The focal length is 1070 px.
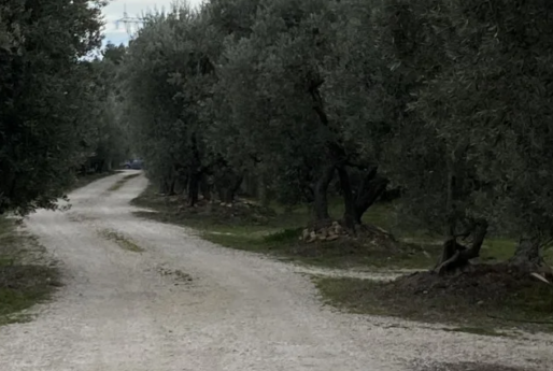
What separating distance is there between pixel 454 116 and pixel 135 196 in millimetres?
50291

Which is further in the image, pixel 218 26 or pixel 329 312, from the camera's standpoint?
pixel 218 26

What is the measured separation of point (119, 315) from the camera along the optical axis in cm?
1619

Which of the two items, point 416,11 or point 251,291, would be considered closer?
point 416,11

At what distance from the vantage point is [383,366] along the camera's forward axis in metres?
12.3

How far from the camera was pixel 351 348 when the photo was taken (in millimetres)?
13495

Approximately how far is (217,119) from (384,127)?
1456cm

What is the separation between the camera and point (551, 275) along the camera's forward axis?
20.5 m

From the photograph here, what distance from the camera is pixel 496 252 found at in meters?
29.3

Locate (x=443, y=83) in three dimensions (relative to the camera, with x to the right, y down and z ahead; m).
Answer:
(1.87, -1.14, 12.38)

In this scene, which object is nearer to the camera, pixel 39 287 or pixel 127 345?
pixel 127 345

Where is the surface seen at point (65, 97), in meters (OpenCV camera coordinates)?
(-3.71, -1.55, 18.66)

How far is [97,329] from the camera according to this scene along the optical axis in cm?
1466

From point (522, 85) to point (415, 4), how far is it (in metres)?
4.40

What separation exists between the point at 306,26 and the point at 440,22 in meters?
15.6

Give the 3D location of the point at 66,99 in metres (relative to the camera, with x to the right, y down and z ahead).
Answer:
(-3.71, -1.52, 18.74)

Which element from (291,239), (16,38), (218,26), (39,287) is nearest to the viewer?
(16,38)

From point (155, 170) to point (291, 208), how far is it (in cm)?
1019

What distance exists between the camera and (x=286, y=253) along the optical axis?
93.5ft

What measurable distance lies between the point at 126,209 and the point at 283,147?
22409 mm

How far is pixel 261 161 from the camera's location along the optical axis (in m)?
29.1

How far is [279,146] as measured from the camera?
2829cm

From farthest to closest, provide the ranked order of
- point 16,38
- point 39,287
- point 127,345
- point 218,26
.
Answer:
point 218,26
point 39,287
point 16,38
point 127,345
